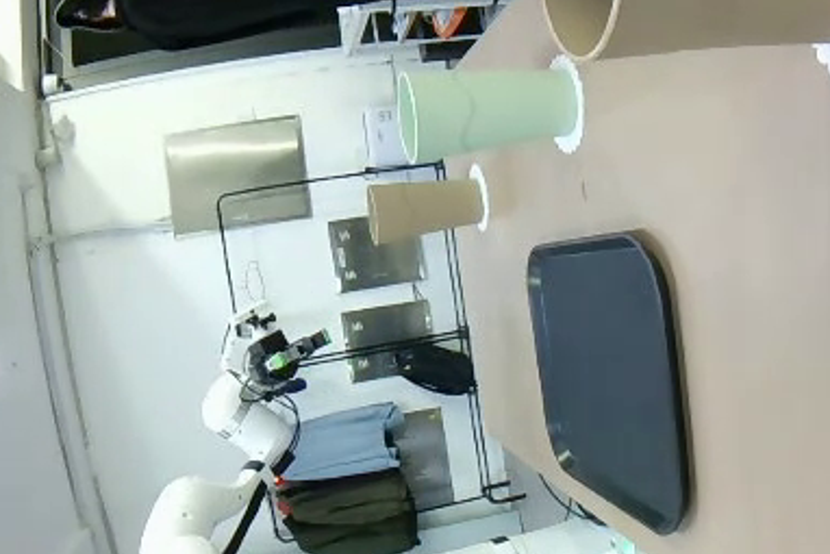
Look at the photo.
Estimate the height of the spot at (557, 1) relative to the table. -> 15.6 cm
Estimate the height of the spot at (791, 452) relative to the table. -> 0.0 cm
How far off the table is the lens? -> 29.3 cm
